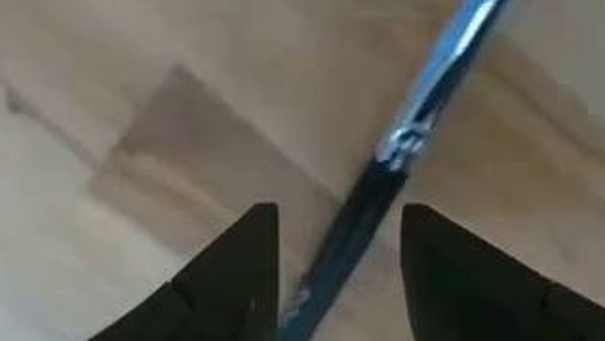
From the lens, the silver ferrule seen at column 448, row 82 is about 11 cm away.
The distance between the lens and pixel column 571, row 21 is 10 cm.
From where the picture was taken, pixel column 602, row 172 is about 11 cm away.
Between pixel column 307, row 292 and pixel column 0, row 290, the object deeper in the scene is pixel column 0, row 290.
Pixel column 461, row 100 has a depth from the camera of 11 cm.
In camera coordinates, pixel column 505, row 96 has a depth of 11 cm.
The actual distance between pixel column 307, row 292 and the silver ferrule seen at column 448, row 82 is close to 5 cm.
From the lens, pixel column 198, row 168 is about 13 cm away.
